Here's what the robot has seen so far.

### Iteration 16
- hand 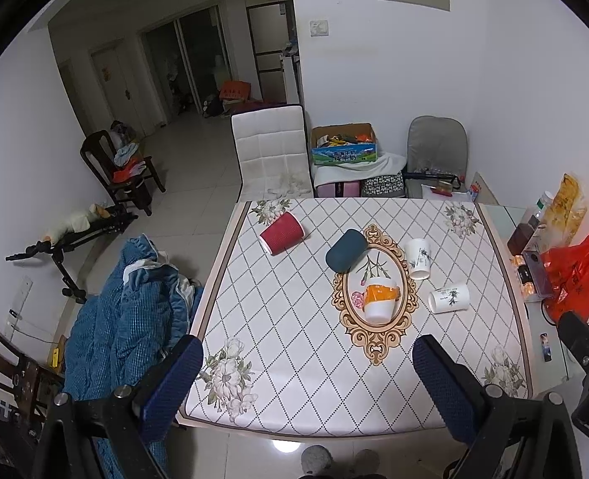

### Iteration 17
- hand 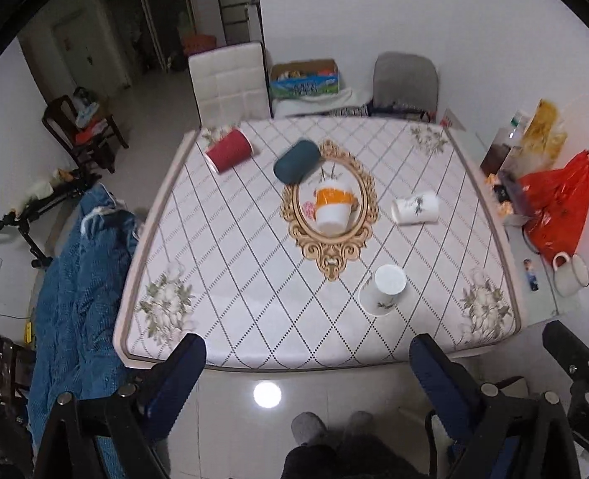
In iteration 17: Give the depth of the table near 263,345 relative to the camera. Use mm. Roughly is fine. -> Roughly 416 millimeters
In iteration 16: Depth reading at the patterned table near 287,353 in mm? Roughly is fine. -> Roughly 537 millimeters
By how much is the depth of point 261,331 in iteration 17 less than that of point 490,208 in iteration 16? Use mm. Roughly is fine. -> 345 millimeters
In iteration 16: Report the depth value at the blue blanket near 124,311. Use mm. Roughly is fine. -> Roughly 898 millimeters
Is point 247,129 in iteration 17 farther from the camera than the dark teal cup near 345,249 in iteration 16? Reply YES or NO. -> YES
